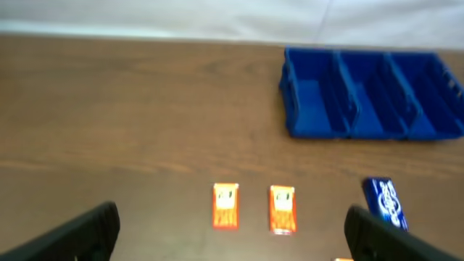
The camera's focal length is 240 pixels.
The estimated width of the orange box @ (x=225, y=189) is 36 mm.
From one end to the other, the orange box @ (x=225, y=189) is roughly 63 mm.
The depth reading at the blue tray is 454 mm.
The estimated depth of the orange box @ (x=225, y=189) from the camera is 352 mm.
